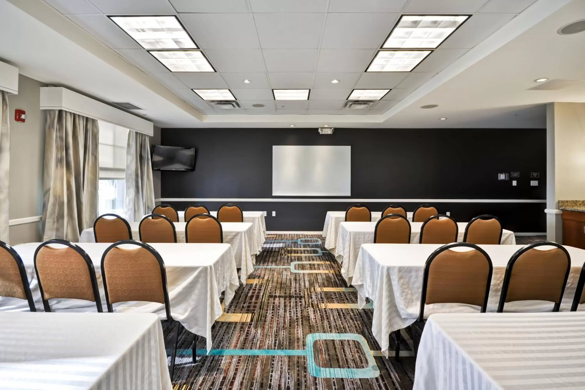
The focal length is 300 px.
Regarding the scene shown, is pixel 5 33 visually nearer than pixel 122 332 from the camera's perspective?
No

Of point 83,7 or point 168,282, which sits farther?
point 83,7

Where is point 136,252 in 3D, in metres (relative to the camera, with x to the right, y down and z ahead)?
(-0.98, 0.36, 1.86)

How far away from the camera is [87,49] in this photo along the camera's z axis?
10.1 feet

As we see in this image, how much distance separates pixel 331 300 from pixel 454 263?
1.82 m

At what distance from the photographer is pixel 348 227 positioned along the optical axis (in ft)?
13.0

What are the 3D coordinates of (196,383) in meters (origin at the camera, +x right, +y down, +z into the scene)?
(-0.64, 1.25, 1.97)

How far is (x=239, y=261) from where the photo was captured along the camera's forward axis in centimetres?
367

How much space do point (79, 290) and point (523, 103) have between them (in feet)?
21.9

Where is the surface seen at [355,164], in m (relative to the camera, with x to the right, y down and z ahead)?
(1.65, -0.79, 7.77)

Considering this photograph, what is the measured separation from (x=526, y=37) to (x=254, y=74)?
3.08 meters

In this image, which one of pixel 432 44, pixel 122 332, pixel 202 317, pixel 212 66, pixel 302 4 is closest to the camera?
pixel 122 332

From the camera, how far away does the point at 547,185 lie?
5336mm

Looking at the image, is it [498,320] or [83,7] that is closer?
[498,320]

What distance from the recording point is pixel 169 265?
2.05 metres

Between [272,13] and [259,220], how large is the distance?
3229 mm

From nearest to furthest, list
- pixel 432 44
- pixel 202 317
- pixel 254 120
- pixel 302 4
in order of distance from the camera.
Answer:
pixel 202 317
pixel 302 4
pixel 432 44
pixel 254 120

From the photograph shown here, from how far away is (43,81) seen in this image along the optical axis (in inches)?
159

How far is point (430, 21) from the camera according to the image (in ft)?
9.31

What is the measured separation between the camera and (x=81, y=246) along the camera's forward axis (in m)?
2.67

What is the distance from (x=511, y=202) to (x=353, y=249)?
21.4 feet

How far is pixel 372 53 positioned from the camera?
3531mm

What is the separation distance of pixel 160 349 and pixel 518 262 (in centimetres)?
205
